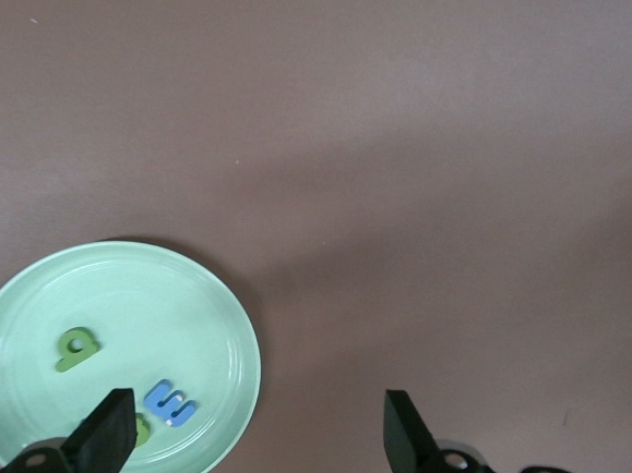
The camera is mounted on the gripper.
Q: How far ahead, along the approach direction, is the green rounded letter at [75, 349] from the gripper fingers? Reply in plain English.
A: 14.5 cm along the approach axis.
Q: Q: lateral offset of the green rounded letter at [75, 349] from the end effector's fingertips. Reply in plain English.
A: 14.6 cm to the left or so.
